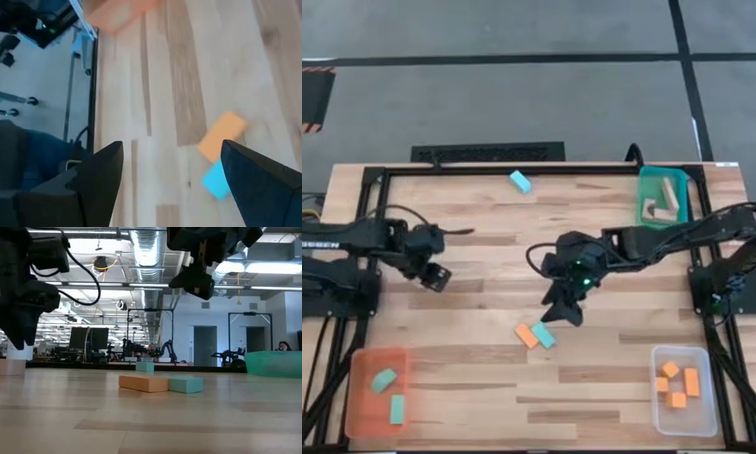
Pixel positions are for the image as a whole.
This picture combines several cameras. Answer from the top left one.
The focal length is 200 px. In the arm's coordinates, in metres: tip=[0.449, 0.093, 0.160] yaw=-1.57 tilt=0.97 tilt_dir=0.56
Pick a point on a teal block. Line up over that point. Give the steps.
Teal block: pixel (217, 180)
Where the gripper would land: (251, 177)
Gap right in the picture: about -0.034 m
Gap up in the picture: about -0.001 m
Picture right, in the arm's axes = (cos(yaw), sin(yaw)) = (cos(-1.57), sin(-1.57)) = (0.001, -1.000)
Picture up, in the arm's axes = (-sin(yaw), cos(yaw)) = (1.000, 0.001)
Move = gap right * picture right + gap up * picture up = -0.034 * (0.001, -1.000) + (-0.001) * (1.000, 0.001) = (-0.001, 0.034) m
New position = tip + move = (0.449, 0.093) + (-0.001, 0.034) = (0.448, 0.127) m
Length of the move = sqrt((-0.001)^2 + 0.034^2) = 0.034 m
Lined up already (within 0.02 m)? 0.034 >= 0.02, so no
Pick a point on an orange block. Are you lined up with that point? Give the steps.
Orange block: pixel (222, 135)
Where the gripper would land: (251, 177)
Gap right in the picture: about -0.020 m
Gap up in the picture: about 0.048 m
Picture right, in the arm's axes = (cos(yaw), sin(yaw)) = (cos(-1.57), sin(-1.57)) = (0.001, -1.000)
Picture up, in the arm's axes = (-sin(yaw), cos(yaw)) = (1.000, 0.001)
Move = gap right * picture right + gap up * picture up = -0.020 * (0.001, -1.000) + 0.048 * (1.000, 0.001) = (0.048, 0.020) m
New position = tip + move = (0.449, 0.093) + (0.048, 0.020) = (0.497, 0.113) m
Length of the move = sqrt(0.048^2 + 0.020^2) = 0.052 m
Lined up (within 0.02 m)? 0.052 >= 0.02, so no
